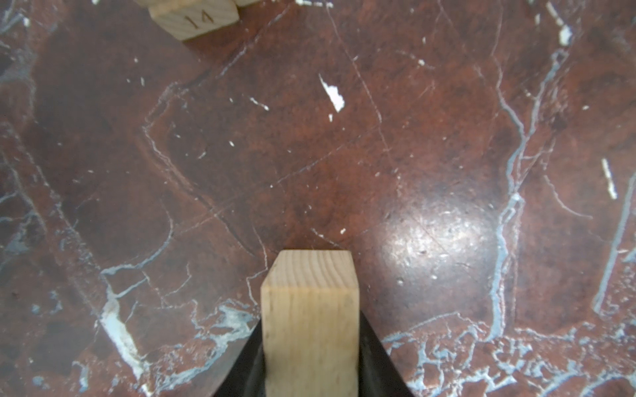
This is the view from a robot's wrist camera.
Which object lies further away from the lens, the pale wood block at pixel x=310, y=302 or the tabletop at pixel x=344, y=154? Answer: The tabletop.
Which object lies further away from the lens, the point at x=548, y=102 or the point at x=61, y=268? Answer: The point at x=61, y=268.
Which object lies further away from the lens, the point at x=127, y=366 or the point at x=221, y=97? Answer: The point at x=127, y=366.
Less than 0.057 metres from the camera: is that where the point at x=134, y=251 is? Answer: No.
